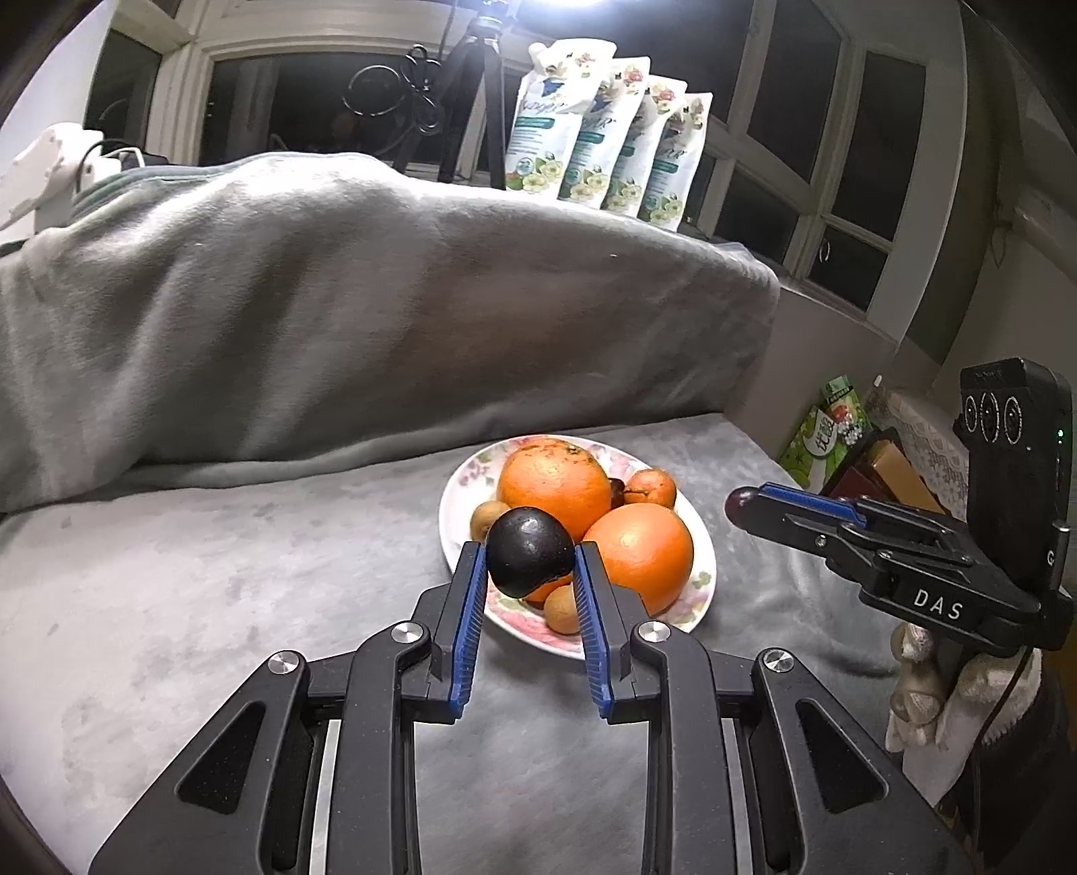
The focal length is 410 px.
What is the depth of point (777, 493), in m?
0.175
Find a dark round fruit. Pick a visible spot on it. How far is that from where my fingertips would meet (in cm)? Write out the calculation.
Where the fingertips would meet: pixel (530, 554), depth ≈ 13.1 cm
Dark round fruit: pixel (529, 552), depth ≈ 11.4 cm
Ahead = object depth − fingertip depth = 11.4 − 13.1 = -1.7 cm
Right of the fingertips ≈ 0.0 cm
Down from the fingertips ≈ -0.5 cm
Straight-line distance = √(ahead² + right² + down²) = √((-1.7)² + 0.0² + (-0.5)²) = 1.8 cm
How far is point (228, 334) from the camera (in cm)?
19.2
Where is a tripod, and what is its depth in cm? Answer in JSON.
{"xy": [493, 103], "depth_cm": 25.8}
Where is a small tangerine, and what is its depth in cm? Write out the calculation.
Pixel: (651, 489)
Opposite edges: (625, 484), (676, 490)
Size in pixels = √((676 − 625)² + (490 − 484)²) = 51 px
Actual size ≈ 3.6 cm
Distance from the camera = focal length × actual size / size in pixels = 410 × 3.6 / 51 = 28.9 cm
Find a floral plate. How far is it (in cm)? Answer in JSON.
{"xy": [460, 484], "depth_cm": 25.9}
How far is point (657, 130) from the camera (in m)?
0.384
